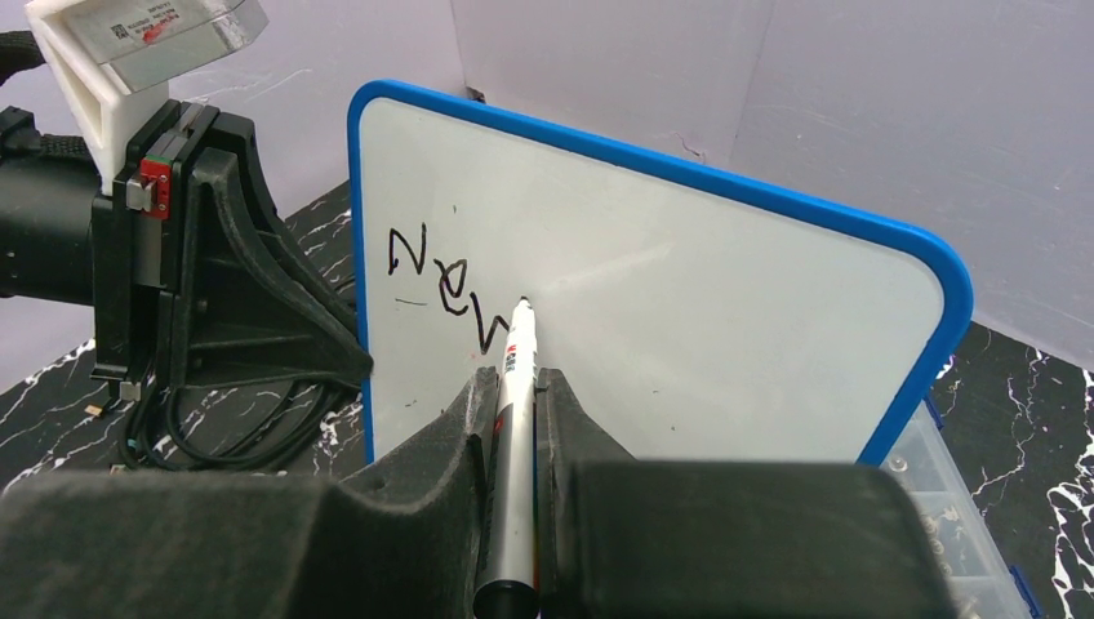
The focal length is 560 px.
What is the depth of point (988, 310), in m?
0.485
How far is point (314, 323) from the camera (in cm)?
24.1
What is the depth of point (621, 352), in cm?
19.1
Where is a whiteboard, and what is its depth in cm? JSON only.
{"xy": [754, 312], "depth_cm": 16.0}
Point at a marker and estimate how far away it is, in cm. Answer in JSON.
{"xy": [507, 564], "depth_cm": 8.0}
